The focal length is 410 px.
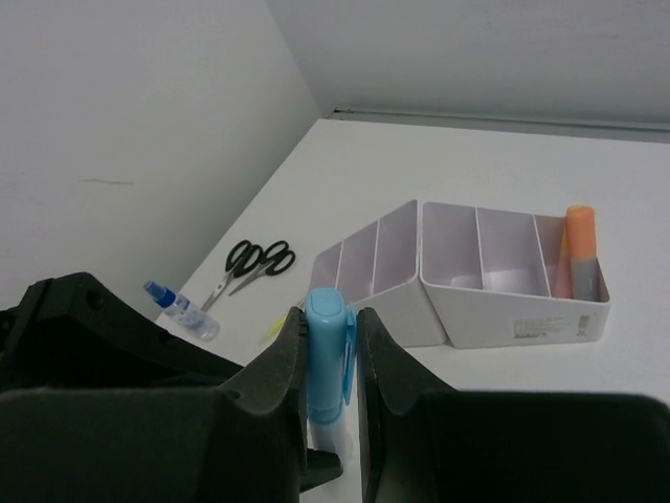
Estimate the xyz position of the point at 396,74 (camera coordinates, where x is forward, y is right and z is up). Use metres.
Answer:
(0.722, 0.098, 0.316)

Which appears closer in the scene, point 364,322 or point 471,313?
point 364,322

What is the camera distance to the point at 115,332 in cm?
14.3

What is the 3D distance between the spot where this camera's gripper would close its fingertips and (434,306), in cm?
23.7

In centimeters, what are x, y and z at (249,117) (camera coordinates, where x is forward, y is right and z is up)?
(79.0, -17.4, 26.3)

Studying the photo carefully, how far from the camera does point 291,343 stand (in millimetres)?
107

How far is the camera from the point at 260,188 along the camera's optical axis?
853 millimetres

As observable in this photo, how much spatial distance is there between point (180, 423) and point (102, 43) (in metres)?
0.70

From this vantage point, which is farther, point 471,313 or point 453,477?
point 471,313

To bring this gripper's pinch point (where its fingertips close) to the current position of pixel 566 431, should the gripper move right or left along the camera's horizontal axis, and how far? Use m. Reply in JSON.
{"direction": "right", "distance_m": 0.020}

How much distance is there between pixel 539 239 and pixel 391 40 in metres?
0.45

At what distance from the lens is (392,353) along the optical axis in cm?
9.9

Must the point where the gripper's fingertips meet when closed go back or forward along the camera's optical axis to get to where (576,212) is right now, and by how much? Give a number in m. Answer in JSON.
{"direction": "forward", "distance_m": 0.199}

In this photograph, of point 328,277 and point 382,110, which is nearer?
point 328,277

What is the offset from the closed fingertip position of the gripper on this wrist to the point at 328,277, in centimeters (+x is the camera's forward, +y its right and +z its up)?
(33.0, -1.2, -0.3)

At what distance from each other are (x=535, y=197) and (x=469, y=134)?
0.17 metres

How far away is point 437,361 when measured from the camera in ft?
1.42

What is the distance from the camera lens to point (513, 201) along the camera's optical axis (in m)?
0.51

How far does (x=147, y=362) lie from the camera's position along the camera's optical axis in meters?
0.15

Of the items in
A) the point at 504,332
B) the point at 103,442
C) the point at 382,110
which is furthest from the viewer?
the point at 382,110

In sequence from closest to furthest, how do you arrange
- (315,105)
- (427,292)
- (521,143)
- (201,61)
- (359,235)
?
(427,292)
(359,235)
(521,143)
(201,61)
(315,105)

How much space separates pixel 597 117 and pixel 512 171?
0.16m

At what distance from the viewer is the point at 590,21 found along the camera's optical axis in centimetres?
49.2

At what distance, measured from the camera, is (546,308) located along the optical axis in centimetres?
34.4

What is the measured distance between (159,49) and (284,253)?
1.225 feet

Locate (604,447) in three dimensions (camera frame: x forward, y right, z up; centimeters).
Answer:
(3.1, 2.0, -1.5)

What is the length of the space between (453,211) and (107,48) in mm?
540
